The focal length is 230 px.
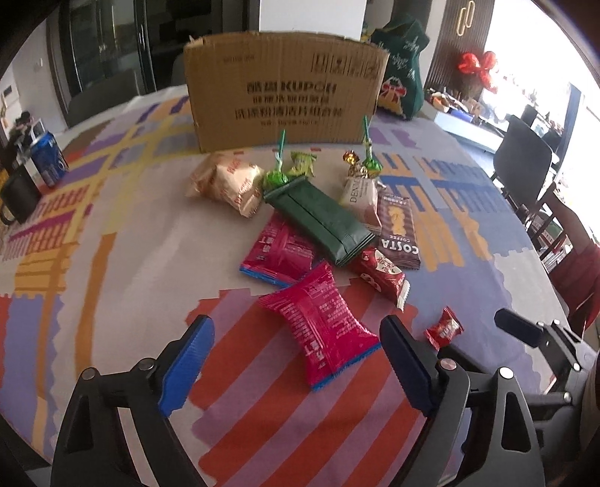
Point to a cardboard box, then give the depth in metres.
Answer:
(287,88), 0.207 metres

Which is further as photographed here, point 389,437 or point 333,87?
point 333,87

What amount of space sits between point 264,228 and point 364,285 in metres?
0.094

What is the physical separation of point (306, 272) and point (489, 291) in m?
0.200

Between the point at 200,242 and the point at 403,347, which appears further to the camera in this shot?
the point at 200,242

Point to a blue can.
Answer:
[49,159]

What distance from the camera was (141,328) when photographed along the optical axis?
0.467ft

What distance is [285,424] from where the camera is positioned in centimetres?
11.8

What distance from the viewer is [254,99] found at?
0.698ft

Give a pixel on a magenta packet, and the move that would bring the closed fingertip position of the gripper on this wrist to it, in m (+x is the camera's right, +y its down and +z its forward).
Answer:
(323, 326), offset (0.016, 0.008, 0.002)

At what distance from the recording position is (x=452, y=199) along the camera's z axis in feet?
0.827

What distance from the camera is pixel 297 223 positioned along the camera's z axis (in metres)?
0.175

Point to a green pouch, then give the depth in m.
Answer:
(323, 221), 0.178 m

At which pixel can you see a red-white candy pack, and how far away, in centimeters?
[383, 275], 16.2 centimeters

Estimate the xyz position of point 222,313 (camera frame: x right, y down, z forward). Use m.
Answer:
(-0.054, 0.043, 0.157)

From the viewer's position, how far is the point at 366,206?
0.633ft

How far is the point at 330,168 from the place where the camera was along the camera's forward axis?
0.256 meters

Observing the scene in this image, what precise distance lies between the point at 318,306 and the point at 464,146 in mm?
2932

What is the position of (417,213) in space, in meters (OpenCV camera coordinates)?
(0.134, -0.046, 0.228)

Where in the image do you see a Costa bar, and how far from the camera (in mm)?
[398, 232], 198 mm

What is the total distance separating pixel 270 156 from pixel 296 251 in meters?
0.153

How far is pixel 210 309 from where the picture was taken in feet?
0.518

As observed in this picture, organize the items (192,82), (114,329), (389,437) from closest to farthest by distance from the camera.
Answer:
(389,437) < (114,329) < (192,82)
